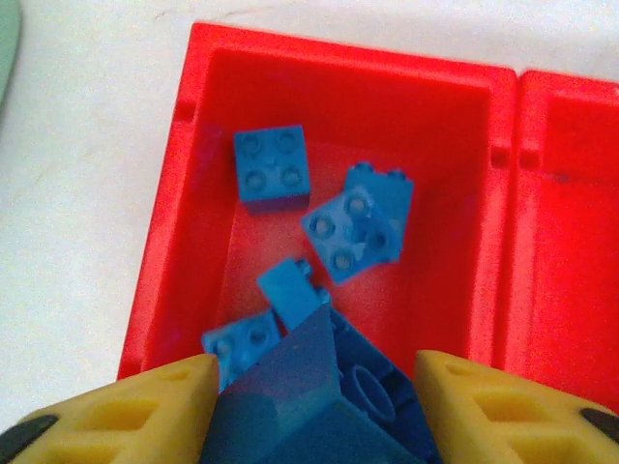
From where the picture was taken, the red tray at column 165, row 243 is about 5.0 inches away.
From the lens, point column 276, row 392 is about 2.9 inches away.
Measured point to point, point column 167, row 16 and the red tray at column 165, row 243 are 6.5 inches apart.
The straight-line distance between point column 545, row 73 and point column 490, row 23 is 4.4 inches.
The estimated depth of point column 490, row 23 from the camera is 8.7 inches.
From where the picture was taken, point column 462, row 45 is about 8.7 inches away.
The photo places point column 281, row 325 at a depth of 6.7 inches.
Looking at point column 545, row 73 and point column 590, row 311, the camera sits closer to point column 545, row 73.
